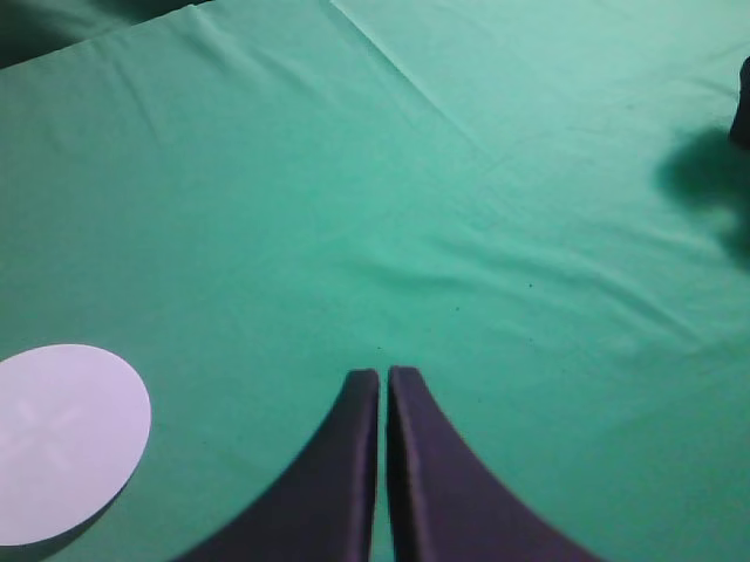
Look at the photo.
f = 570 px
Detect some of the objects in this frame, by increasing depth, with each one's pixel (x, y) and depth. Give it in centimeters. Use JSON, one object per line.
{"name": "white round plate", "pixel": [75, 420], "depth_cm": 34.6}
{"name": "black object", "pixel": [740, 132], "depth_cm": 46.1}

